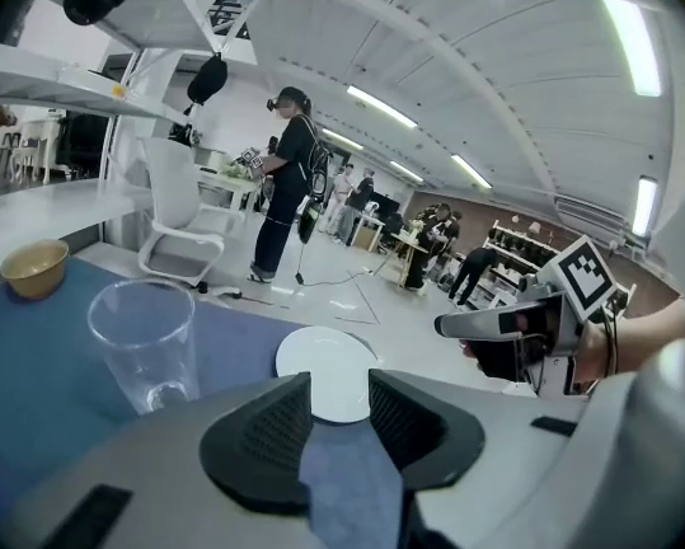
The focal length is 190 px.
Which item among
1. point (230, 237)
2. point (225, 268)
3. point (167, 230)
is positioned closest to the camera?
point (167, 230)

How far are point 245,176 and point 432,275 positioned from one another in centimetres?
446.7

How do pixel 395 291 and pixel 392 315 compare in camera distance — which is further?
pixel 395 291

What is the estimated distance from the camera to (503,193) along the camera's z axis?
3.499 meters

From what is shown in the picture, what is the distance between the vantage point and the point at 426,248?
2681mm

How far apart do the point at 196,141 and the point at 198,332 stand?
516.4 centimetres

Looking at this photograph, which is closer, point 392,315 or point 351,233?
point 392,315

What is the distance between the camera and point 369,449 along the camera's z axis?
16.2 cm

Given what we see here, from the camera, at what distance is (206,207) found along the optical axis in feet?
3.196

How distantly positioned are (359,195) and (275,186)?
8.805 ft

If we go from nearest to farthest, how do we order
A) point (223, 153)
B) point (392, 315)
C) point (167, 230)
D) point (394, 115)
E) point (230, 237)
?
point (167, 230) → point (230, 237) → point (392, 315) → point (394, 115) → point (223, 153)

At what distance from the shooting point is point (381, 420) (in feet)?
0.279

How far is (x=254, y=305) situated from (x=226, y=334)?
44.96 inches

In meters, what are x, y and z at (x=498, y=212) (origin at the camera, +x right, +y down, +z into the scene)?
(3.540, -1.392, 3.546)

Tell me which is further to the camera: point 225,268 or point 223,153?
point 223,153

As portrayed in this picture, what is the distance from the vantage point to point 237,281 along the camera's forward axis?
2.574ft

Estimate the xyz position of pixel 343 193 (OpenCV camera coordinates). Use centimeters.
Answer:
(3.5, -181.8, 410.4)

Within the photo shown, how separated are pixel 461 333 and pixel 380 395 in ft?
0.412

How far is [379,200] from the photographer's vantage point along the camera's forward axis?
14.474ft

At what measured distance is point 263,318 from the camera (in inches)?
11.11

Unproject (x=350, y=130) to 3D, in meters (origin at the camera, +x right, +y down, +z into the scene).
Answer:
(0.223, -3.798, 4.330)

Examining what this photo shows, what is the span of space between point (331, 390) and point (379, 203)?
4.719 m

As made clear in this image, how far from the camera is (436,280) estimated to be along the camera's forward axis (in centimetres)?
434.9
